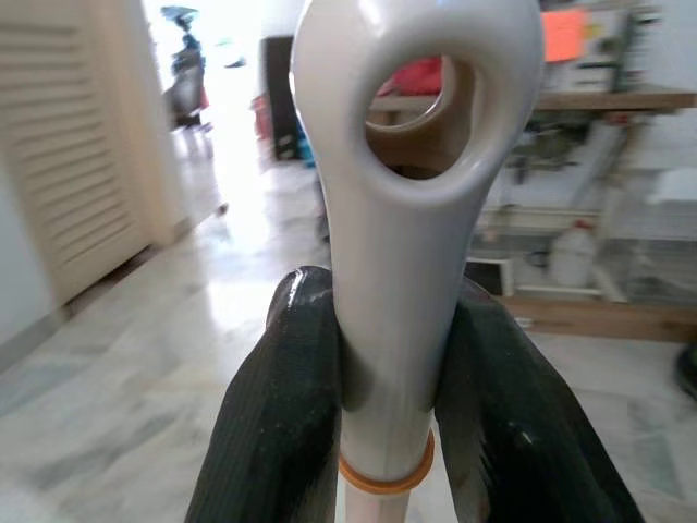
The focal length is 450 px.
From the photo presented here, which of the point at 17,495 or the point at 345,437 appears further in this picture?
the point at 17,495

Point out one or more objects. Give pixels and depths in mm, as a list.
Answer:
- broom handle (393,272): 63 mm

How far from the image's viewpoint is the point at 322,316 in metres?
0.07

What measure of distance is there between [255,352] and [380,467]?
0.149ft

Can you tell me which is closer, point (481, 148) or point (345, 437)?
point (481, 148)

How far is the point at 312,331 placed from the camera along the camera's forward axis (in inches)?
2.72

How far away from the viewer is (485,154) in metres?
0.06

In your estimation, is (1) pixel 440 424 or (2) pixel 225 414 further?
(1) pixel 440 424

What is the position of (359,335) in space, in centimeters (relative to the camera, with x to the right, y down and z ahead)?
(0.1, 1.2, 7.2)

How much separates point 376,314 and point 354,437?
0.04m

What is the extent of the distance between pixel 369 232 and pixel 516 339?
3.0 cm

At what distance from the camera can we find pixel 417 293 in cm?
6.5

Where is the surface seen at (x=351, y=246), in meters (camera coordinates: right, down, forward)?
(0.000, -0.002, 0.064)

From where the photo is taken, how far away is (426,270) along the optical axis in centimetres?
6.3

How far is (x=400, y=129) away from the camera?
0.235 feet

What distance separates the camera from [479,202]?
6.3 centimetres

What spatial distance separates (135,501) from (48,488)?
200 mm

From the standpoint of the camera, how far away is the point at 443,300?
6.8 cm
